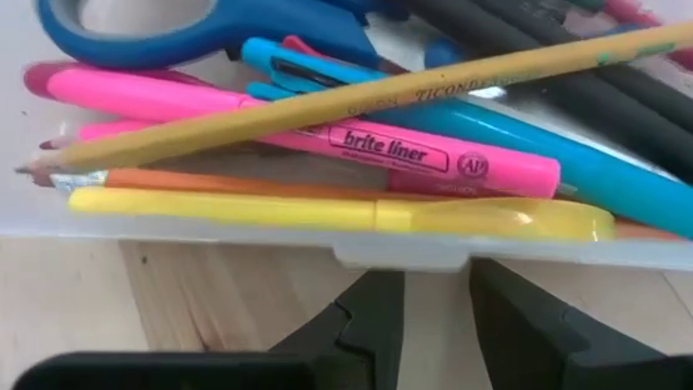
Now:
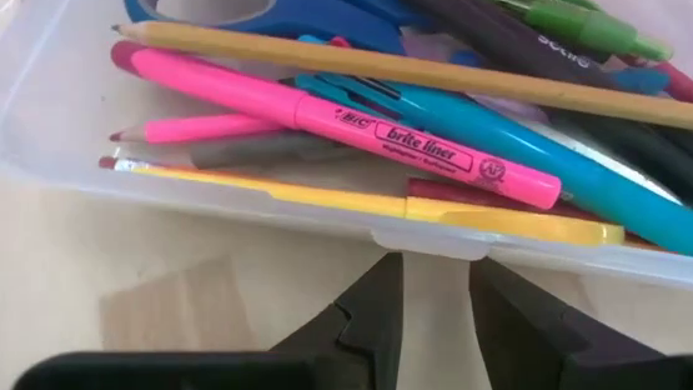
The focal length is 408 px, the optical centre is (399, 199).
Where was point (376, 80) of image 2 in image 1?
moved
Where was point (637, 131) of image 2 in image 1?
moved
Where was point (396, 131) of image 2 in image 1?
moved
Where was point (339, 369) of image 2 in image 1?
on the gripper
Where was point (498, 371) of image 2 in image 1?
on the gripper
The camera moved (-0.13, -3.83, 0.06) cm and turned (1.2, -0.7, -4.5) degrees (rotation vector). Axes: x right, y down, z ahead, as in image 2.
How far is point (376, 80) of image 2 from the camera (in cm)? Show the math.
Same point in image 1: it moved, so can't triangulate
Estimated depth ≈ 10.5 cm
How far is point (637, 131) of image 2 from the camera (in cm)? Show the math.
Same point in image 1: it moved, so can't triangulate
Estimated depth ≈ 10.4 cm
